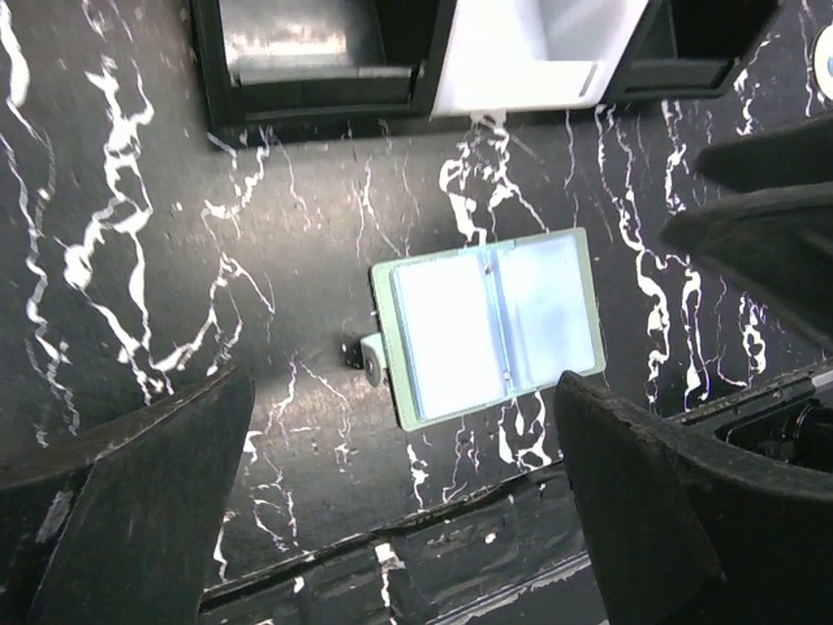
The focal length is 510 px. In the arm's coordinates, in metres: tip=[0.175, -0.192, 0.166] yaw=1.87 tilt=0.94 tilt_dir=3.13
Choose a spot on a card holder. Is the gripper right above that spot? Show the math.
Card holder: pixel (488, 326)
Where the gripper would land: (301, 349)
Error right in the image ≈ 0.119 m
Error up in the image ≈ 0.013 m
Image right, in the arm's axes = (cos(yaw), sin(yaw)) = (cos(1.87), sin(1.87)) = (-0.295, 0.956)
Image up, in the arm's axes = (-sin(yaw), cos(yaw)) = (-0.956, -0.295)
Move = error right × image right + error up × image up = 0.119 × (-0.295, 0.956) + 0.013 × (-0.956, -0.295) = (-0.048, 0.110) m
Target = tip + move = (0.175, -0.192) + (-0.048, 0.110) = (0.127, -0.082) m
Distance to move = √((-0.048)² + 0.110²) = 0.120 m
Lined up (within 0.02 m)? 0.120 ≥ 0.02, so no
